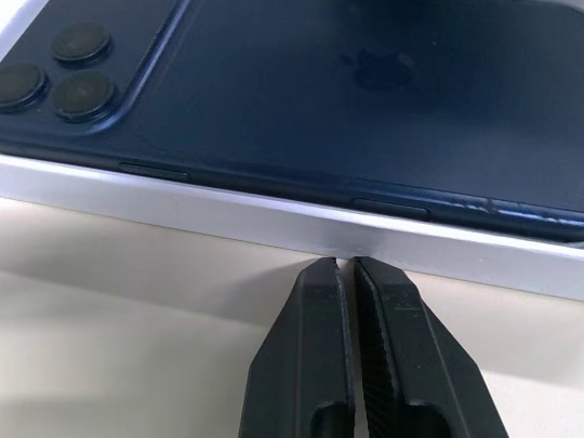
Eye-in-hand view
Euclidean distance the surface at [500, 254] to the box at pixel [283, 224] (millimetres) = 47
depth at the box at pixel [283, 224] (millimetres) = 98
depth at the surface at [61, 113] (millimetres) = 108
